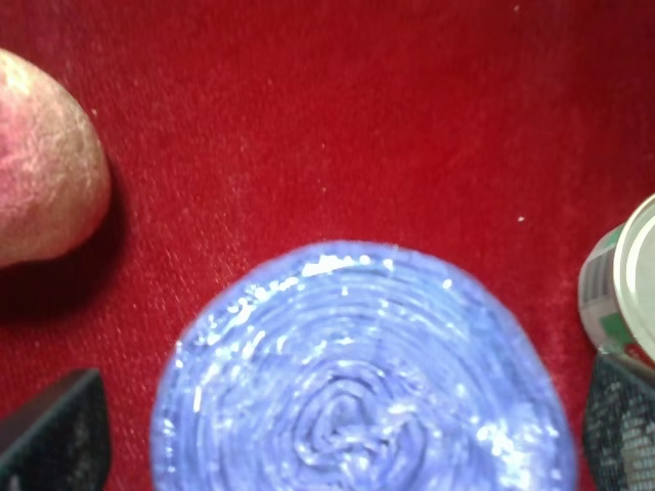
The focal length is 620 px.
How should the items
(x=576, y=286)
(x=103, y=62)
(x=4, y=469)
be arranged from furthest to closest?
(x=103, y=62) → (x=576, y=286) → (x=4, y=469)

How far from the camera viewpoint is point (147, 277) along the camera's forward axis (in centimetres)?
21.6

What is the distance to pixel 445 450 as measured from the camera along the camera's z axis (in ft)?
0.300

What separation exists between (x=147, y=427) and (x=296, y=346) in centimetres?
12.8

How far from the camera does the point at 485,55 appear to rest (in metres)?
0.240

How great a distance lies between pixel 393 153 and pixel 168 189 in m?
0.083

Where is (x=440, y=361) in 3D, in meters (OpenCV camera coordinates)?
(0.017, 0.018, 0.095)

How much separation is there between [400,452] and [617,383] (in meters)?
0.038

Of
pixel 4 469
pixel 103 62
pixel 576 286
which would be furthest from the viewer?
pixel 103 62

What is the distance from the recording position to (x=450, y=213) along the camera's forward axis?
0.730ft

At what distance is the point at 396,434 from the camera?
9.2 centimetres

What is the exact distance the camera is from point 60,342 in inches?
8.25

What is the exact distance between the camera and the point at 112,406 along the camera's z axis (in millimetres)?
204

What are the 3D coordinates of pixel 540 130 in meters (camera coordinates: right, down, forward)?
(0.078, -0.043, 0.231)

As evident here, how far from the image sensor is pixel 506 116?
233 millimetres

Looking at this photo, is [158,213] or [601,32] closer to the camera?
[158,213]

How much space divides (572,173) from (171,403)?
7.10 inches

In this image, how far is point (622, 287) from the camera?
0.594 feet

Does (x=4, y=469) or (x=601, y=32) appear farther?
(x=601, y=32)

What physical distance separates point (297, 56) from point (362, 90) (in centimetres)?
2.9

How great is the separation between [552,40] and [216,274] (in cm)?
15.5

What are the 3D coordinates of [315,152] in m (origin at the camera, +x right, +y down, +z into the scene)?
(-0.005, -0.034, 0.229)

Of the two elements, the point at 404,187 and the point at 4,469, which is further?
the point at 404,187
